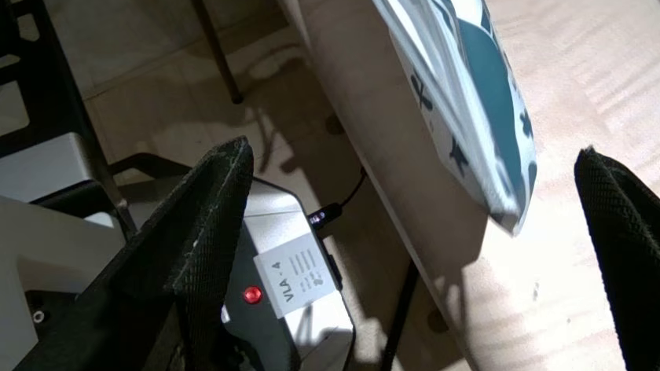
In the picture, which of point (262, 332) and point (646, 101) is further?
point (262, 332)

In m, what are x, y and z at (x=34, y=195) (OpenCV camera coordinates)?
(-0.273, 0.008, 0.494)

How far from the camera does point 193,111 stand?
1.145 m

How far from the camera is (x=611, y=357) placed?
0.264m

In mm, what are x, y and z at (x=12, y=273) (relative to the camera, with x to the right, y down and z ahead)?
(-176, 48, 298)

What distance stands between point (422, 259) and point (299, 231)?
1.677 ft

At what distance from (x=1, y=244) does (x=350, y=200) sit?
80.5 cm

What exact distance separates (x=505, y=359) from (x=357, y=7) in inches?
9.03

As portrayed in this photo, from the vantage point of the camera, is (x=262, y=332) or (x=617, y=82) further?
(x=262, y=332)

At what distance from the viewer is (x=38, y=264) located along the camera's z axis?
1.110ft

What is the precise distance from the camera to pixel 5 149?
0.512m

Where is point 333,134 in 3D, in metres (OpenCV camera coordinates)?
(0.009, -0.114, 1.102)

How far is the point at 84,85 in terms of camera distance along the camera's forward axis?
119.2cm

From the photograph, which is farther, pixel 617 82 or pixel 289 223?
pixel 289 223

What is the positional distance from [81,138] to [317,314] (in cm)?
41.4

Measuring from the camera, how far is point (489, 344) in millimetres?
280

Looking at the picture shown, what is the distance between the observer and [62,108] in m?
0.526

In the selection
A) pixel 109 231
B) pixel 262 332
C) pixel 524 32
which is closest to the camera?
pixel 524 32

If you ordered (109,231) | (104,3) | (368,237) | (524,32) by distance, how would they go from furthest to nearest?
(104,3) → (368,237) → (109,231) → (524,32)

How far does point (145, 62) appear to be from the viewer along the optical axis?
3.884 ft

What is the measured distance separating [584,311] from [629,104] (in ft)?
0.423

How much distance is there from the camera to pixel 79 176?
0.499 metres

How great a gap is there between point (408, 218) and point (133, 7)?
3.722 feet
